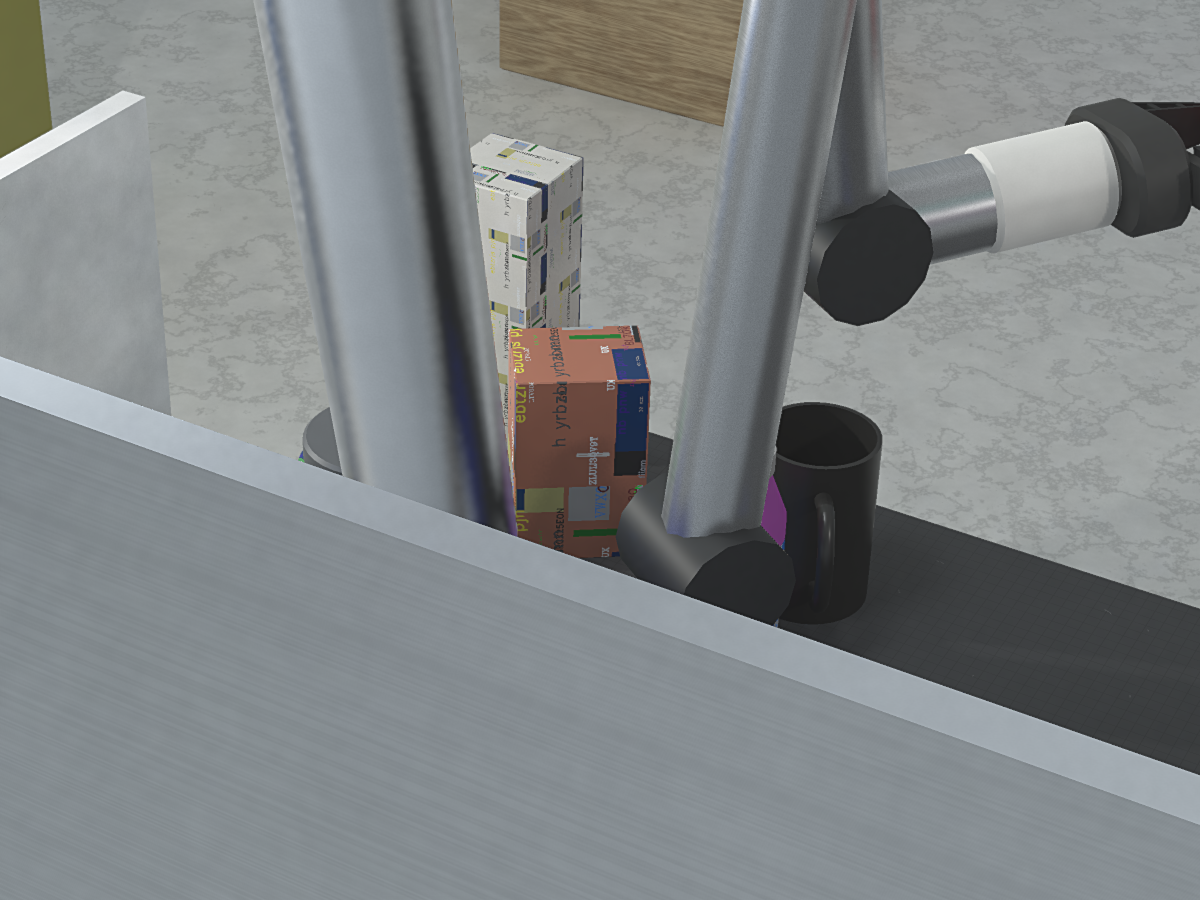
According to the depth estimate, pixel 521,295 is 4.9 ft from the camera.
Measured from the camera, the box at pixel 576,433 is 4.7 ft away.
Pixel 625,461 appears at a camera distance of 4.8 ft.
